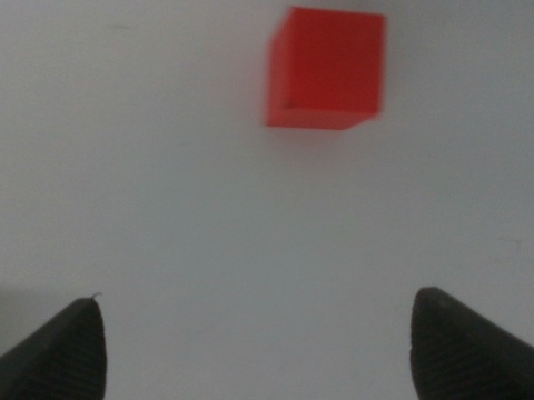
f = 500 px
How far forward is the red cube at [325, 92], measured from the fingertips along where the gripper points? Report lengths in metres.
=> 0.136 m
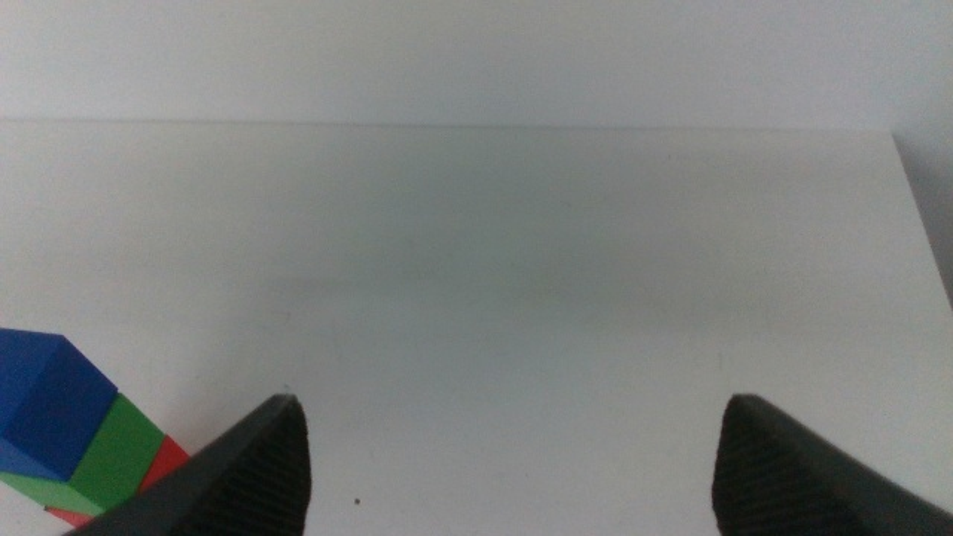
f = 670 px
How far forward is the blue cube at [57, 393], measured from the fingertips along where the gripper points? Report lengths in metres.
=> 0.169 m
